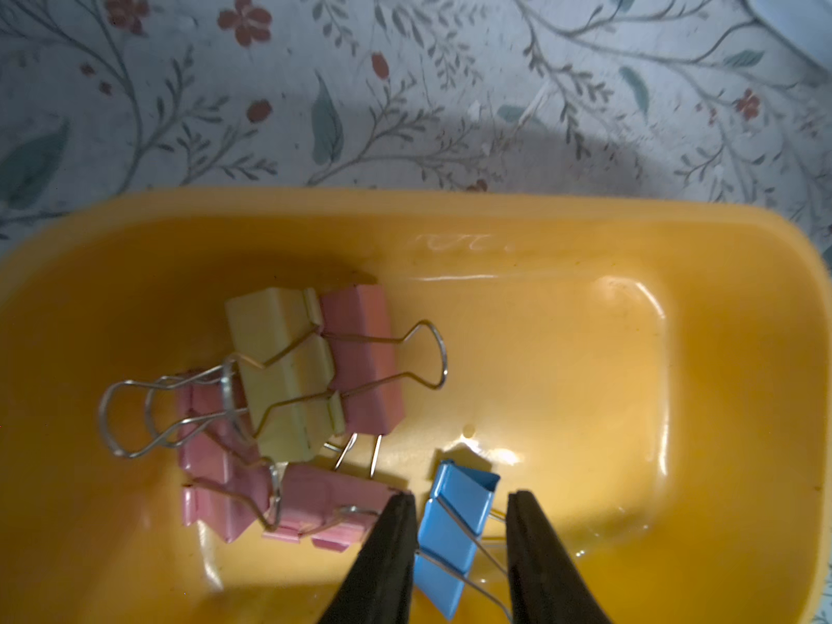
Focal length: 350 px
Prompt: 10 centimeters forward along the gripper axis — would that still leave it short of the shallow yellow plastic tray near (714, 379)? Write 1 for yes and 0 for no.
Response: 0

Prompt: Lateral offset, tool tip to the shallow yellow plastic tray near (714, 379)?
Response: Right: 12.0 centimeters

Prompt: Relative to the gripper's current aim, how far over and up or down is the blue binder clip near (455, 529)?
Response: Left: 0.1 centimeters, then down: 5.4 centimeters

